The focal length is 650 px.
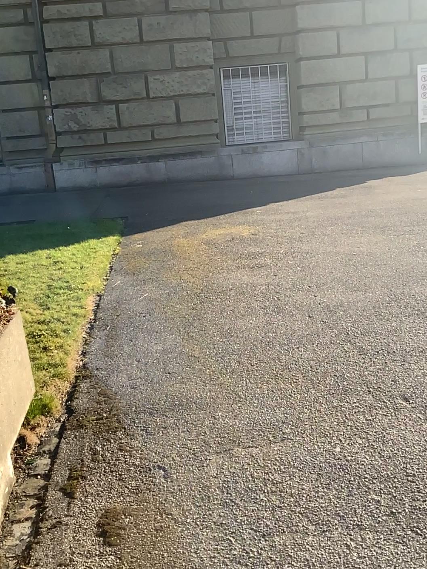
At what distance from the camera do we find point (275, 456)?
271 centimetres

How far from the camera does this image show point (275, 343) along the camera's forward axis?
382 centimetres

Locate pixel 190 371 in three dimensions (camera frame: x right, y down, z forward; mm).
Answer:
(-126, 473, 3568)

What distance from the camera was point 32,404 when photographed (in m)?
3.28

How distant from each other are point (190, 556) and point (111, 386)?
1.40m

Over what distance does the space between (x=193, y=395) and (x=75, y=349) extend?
3.16 ft

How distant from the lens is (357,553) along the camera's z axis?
214 cm

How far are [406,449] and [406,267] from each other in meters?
2.52

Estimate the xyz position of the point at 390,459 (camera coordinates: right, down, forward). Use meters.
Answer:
(0.71, 0.70, 2.61)

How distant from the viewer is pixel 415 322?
154 inches

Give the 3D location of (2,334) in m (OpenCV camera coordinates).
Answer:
(-0.84, 0.20, 2.62)

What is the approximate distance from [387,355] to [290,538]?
153 cm

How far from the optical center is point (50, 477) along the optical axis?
8.90 ft

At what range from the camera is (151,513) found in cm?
242

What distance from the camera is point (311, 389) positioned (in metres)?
3.24

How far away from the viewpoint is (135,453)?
2.83m
